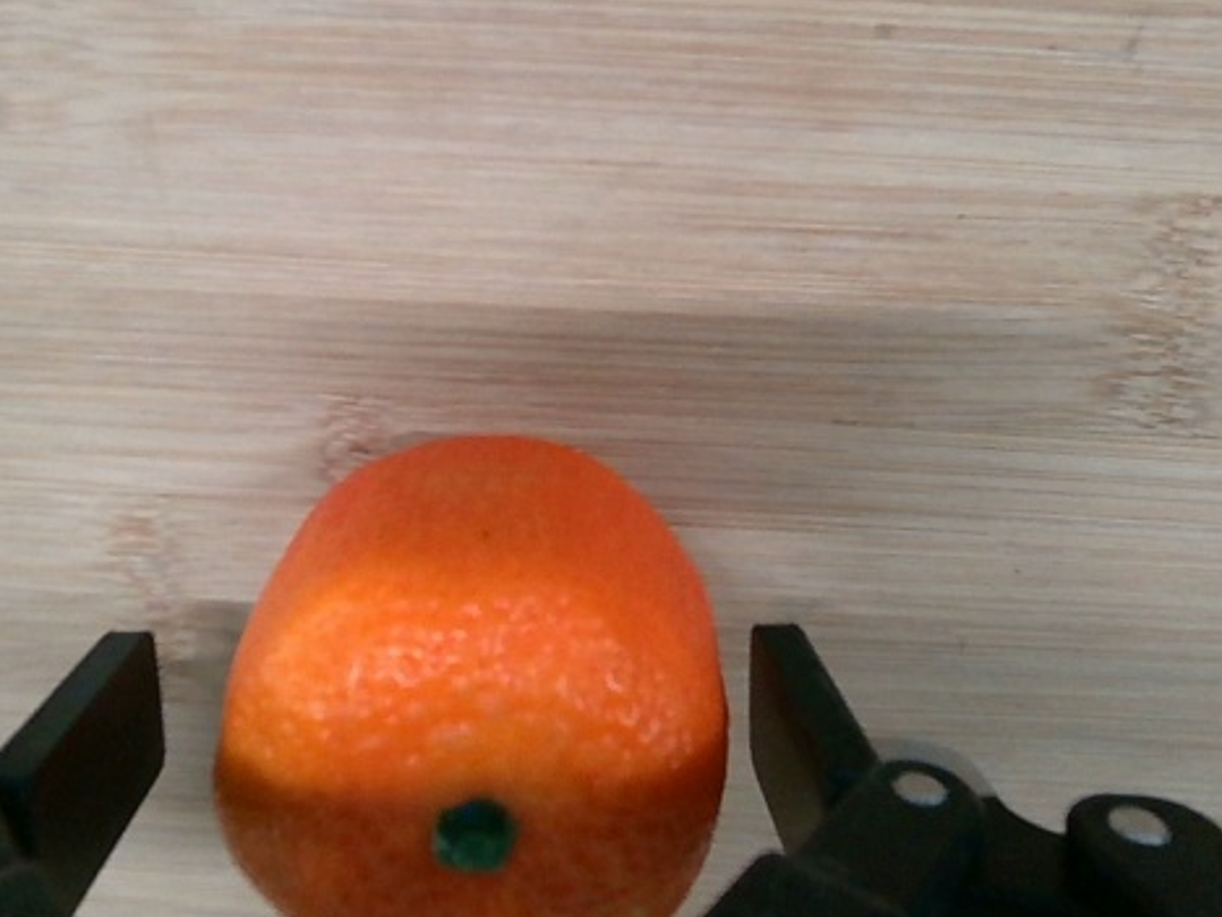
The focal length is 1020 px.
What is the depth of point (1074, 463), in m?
0.157
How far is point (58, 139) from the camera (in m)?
0.151
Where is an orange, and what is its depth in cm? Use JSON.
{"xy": [476, 732], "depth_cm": 11.1}
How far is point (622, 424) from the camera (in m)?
0.157
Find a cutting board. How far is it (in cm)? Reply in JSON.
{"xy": [110, 215], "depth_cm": 15.3}
